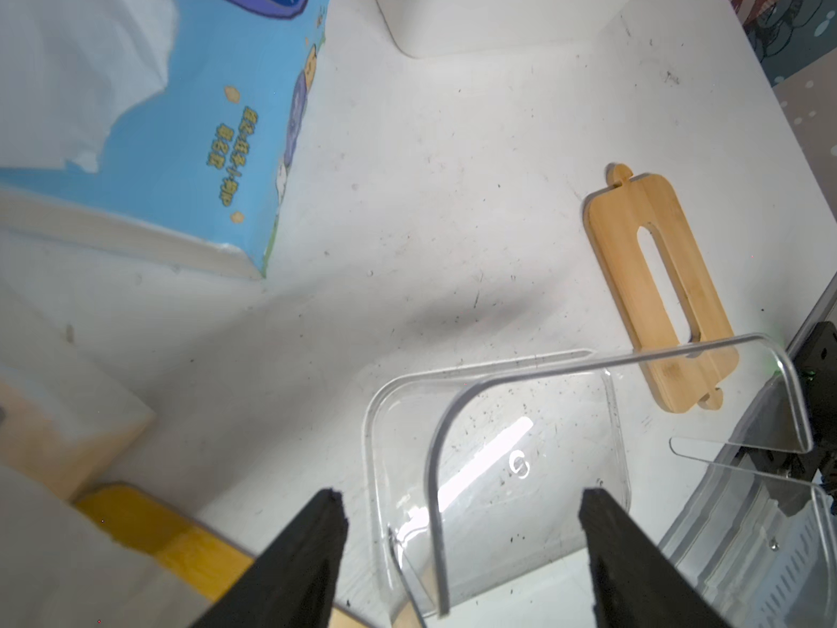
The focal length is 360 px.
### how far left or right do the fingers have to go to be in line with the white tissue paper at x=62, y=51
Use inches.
Approximately 4.5 inches left.

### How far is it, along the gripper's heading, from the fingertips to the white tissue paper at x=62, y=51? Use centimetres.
Around 5.7 centimetres forward.

